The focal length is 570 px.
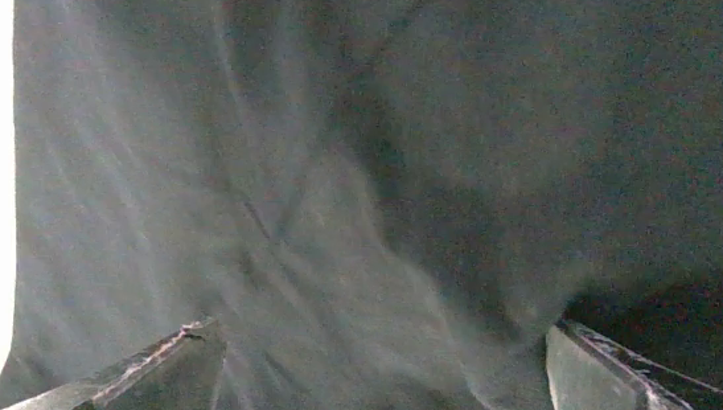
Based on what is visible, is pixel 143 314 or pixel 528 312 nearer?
pixel 528 312

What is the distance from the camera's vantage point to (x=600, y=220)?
0.119 meters

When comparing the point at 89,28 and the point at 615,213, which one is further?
the point at 89,28

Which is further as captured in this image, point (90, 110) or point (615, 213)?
point (90, 110)

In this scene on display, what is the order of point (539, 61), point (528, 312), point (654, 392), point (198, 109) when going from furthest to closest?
point (198, 109) > point (528, 312) > point (539, 61) > point (654, 392)

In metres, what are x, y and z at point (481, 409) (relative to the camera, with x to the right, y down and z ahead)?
(0.036, 0.060, 0.162)

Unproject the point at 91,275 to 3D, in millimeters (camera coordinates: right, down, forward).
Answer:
(-110, 29, 236)

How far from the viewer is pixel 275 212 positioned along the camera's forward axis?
166mm

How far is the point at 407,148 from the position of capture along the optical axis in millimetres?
137

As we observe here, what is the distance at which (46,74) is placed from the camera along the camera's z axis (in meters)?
0.185

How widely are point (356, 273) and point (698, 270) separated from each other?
0.277 ft

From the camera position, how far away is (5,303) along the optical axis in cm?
29.5

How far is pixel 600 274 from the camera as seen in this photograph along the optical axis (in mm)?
124

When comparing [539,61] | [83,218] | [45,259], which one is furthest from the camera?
[45,259]

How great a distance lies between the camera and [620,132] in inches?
4.36

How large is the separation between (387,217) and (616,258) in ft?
0.178

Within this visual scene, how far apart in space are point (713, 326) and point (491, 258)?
1.99 inches

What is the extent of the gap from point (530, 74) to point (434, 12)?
23 millimetres

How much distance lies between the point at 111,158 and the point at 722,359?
7.15 inches

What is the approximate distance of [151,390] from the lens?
0.103 metres

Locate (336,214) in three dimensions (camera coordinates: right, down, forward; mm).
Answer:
(-6, 3, 153)

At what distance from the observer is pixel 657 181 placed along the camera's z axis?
0.111m

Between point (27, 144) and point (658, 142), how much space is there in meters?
0.204
